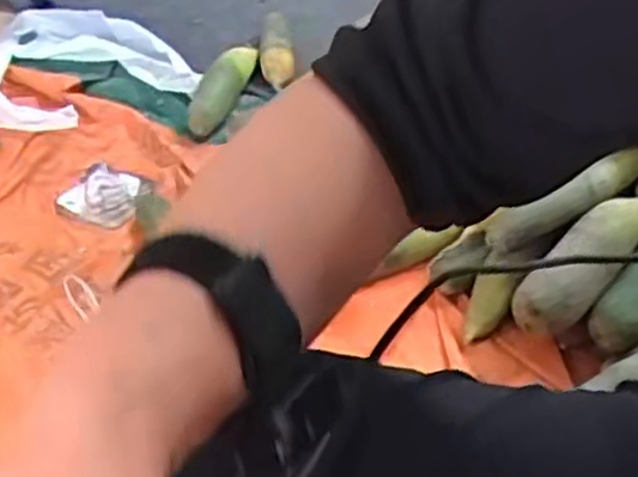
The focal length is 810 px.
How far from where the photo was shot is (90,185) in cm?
115.2

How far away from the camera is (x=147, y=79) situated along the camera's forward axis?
133.1cm

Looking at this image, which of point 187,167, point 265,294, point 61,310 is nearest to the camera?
point 265,294

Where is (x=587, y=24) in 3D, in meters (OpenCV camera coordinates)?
(0.085, -0.067, 0.271)

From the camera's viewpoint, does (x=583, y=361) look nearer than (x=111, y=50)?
Yes

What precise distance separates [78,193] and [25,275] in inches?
6.95

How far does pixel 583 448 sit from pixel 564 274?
19.04 inches

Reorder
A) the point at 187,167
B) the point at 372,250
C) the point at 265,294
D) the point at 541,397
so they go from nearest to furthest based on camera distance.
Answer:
the point at 265,294 < the point at 372,250 < the point at 541,397 < the point at 187,167

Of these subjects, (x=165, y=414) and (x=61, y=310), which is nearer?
(x=165, y=414)

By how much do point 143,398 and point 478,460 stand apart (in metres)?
0.20

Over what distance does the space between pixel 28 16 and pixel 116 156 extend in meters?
0.37

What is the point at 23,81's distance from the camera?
1367 mm

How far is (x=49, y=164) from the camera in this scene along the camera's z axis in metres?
1.18

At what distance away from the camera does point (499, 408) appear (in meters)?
0.38

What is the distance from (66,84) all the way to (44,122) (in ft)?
0.51

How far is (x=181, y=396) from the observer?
21.5cm

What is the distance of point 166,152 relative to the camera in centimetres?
118.5

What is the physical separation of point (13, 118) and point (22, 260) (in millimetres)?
310

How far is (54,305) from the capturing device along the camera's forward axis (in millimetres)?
967

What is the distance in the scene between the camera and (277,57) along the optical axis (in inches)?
49.69

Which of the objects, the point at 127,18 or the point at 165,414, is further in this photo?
the point at 127,18

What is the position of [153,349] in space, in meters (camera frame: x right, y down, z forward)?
(-0.045, 0.030, 0.214)

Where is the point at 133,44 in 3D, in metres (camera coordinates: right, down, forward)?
(-0.303, -0.313, 1.349)
